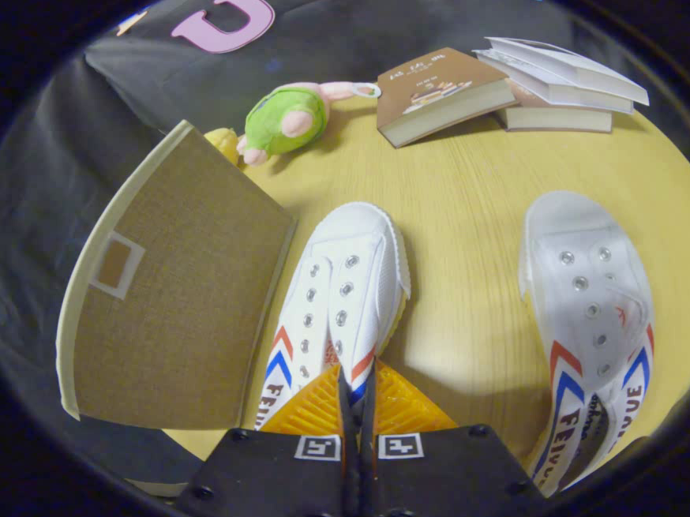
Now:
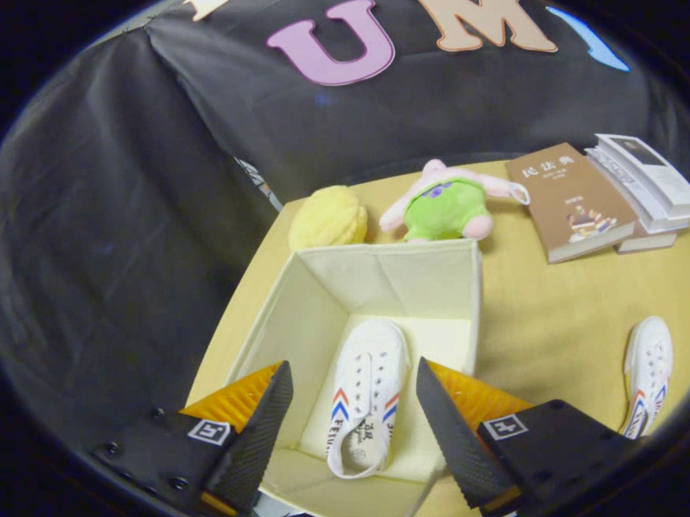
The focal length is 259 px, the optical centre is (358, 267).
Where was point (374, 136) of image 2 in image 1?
[267, 83]
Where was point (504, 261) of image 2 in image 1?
[340, 158]
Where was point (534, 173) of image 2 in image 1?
[400, 74]
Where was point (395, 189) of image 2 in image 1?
hidden
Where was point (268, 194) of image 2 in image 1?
hidden
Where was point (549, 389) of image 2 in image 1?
hidden
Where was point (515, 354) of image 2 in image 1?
hidden
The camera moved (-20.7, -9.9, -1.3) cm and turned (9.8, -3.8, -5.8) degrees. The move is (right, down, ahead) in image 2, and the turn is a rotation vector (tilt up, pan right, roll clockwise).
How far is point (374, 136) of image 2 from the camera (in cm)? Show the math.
Match in image 1: (267, 83)
Lens distortion: too large to triangulate
Depth by eye: about 64.2 cm
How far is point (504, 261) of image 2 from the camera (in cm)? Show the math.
Match in image 1: (340, 158)
Lens distortion: too large to triangulate
Depth by eye: about 34.8 cm
